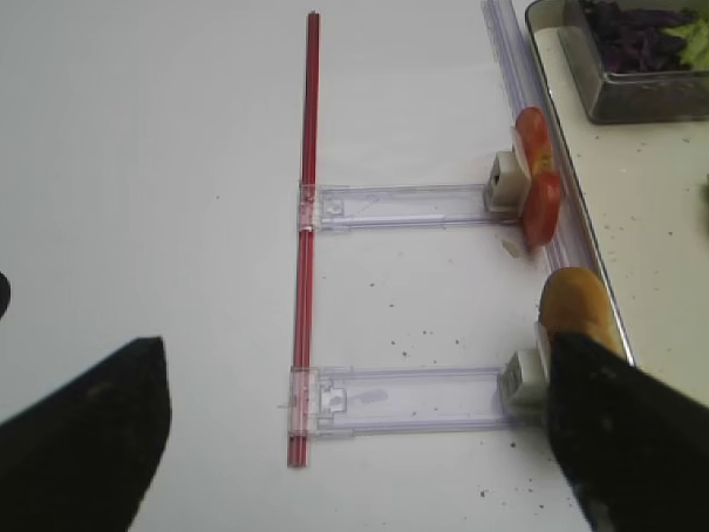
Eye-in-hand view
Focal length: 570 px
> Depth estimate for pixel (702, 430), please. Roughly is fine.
Depth: 79 mm.
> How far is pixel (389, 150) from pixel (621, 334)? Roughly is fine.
approx 183 mm
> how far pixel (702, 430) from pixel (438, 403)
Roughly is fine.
approx 234 mm
